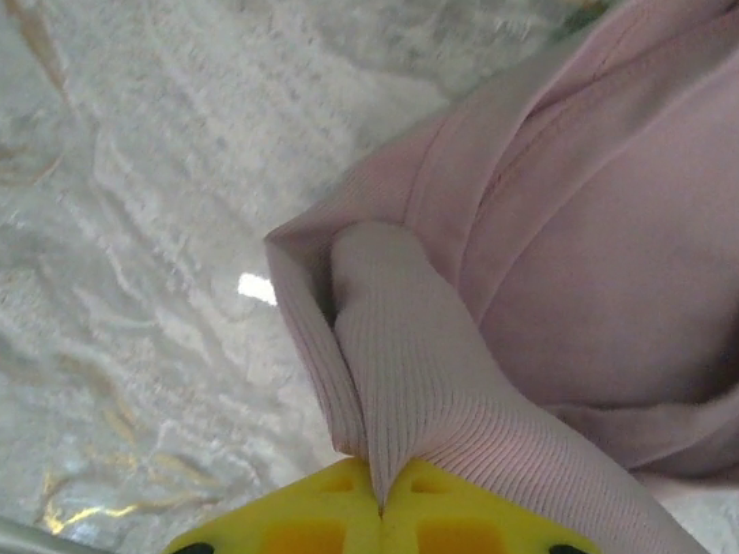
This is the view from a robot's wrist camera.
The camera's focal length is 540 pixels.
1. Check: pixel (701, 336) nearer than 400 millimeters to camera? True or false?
True
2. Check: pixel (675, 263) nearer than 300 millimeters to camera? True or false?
True
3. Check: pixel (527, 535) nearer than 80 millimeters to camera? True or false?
True
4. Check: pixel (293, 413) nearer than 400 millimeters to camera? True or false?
True
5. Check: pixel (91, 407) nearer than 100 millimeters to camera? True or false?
False
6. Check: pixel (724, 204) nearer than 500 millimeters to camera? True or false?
True
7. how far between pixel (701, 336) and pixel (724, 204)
54 millimeters
